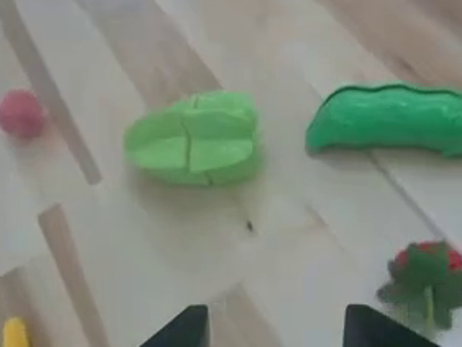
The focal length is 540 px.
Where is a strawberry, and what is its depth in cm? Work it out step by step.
Pixel: (426, 280)
Opposite edges: (408, 314), (453, 250)
Apparent span = sqrt((453 - 408)^2 + (314 - 250)^2) = 78 px
Actual span ≈ 3.4 cm
Depth = focal length * actual span / apparent span = 540 * 3.4 / 78 = 23.5 cm
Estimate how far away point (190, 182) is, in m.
0.286
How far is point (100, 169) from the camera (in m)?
0.317
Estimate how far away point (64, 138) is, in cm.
33.3
